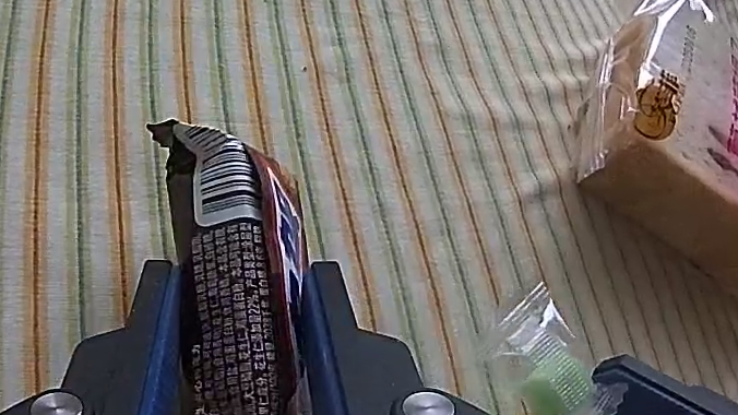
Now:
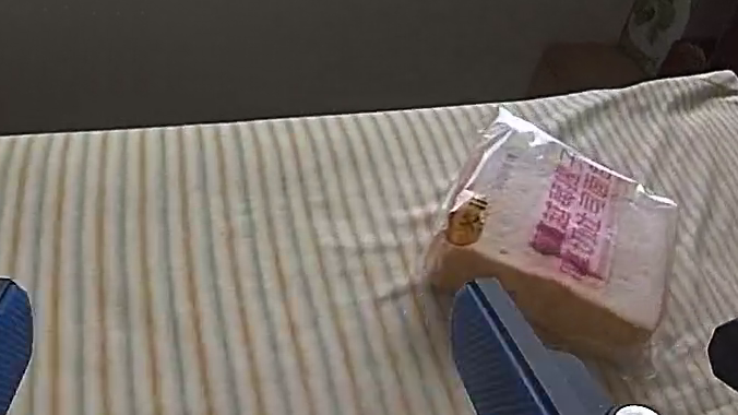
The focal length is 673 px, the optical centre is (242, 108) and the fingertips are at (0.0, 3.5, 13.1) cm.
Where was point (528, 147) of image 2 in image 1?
[705, 24]
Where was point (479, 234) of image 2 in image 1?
[671, 127]
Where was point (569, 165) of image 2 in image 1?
out of view
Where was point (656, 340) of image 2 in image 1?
out of view
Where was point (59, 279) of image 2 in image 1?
[45, 115]
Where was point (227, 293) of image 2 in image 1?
[319, 166]
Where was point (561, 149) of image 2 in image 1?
[732, 35]
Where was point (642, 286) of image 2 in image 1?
out of view
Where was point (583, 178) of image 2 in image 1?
out of view
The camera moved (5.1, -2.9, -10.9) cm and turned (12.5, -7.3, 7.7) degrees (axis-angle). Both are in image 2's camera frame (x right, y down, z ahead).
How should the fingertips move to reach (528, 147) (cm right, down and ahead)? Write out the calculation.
Match in image 1: (705, 24)
Lens distortion: too large to triangulate
Depth by eye: about 28.2 cm
Right of the camera: about 12.8 cm
Down from the camera: about 1.7 cm
Offset = (right, down, depth) - fingertips = (12.8, 1.7, 28.2) - (0.0, 3.5, 13.1) = (12.8, -1.8, 15.1) cm
Between the fingers? no
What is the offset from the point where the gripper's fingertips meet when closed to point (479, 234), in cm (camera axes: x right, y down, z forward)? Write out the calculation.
Match in image 1: (671, 127)
Lens distortion: too large to triangulate
Depth by eye: about 25.4 cm
Right of the camera: about 9.5 cm
Down from the camera: about 5.0 cm
Offset = (right, down, depth) - fingertips = (9.5, 5.0, 25.4) - (0.0, 3.5, 13.1) = (9.5, 1.5, 12.3) cm
Between the fingers? no
